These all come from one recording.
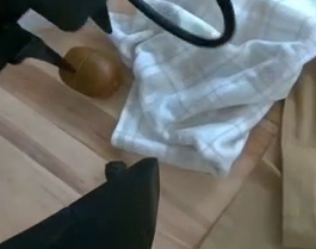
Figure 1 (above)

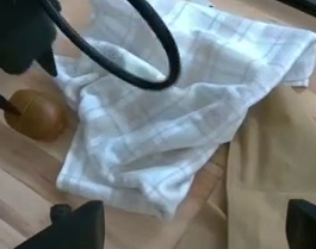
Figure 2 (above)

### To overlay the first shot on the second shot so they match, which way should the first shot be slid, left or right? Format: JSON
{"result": "left"}

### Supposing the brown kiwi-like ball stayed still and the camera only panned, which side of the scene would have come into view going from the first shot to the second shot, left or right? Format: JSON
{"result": "right"}

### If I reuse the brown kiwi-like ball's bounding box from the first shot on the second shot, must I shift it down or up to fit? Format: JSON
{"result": "down"}

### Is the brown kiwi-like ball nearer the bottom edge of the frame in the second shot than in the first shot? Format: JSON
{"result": "yes"}

